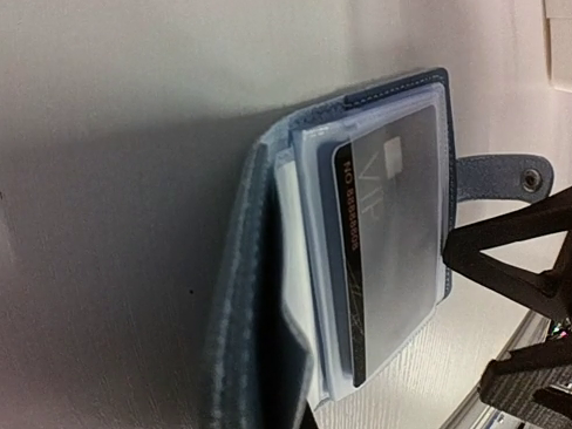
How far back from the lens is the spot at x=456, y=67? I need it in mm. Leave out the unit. 152
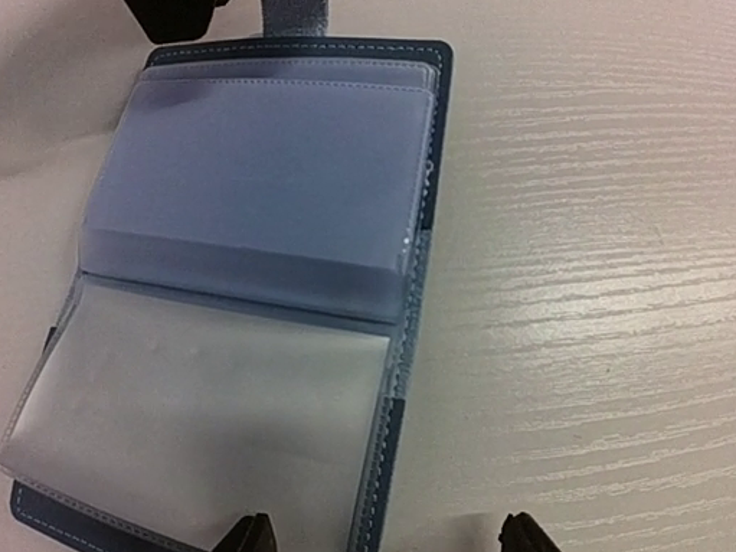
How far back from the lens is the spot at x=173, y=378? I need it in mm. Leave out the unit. 118
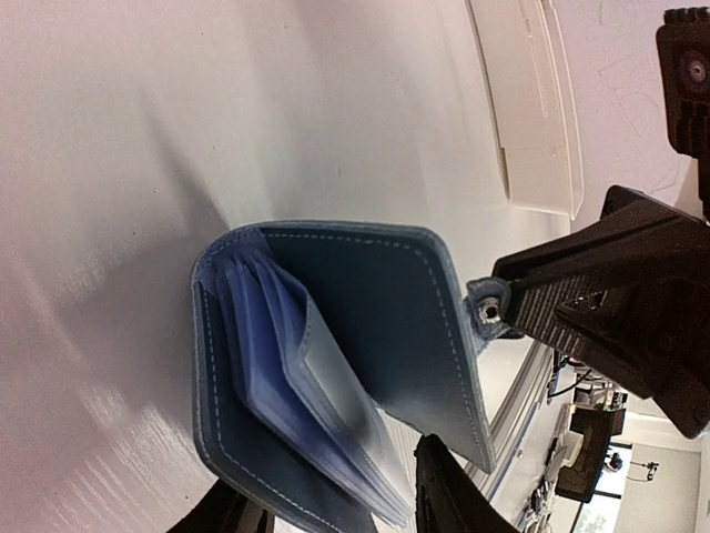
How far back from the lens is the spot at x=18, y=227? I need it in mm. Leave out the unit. 72
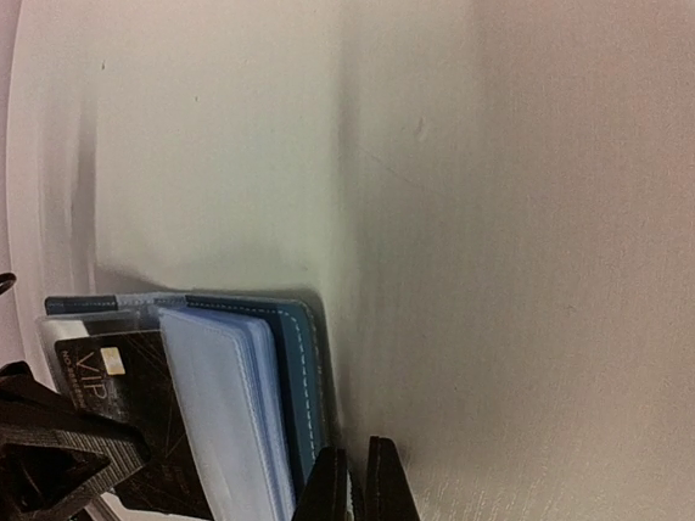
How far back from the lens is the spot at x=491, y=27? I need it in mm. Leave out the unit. 67
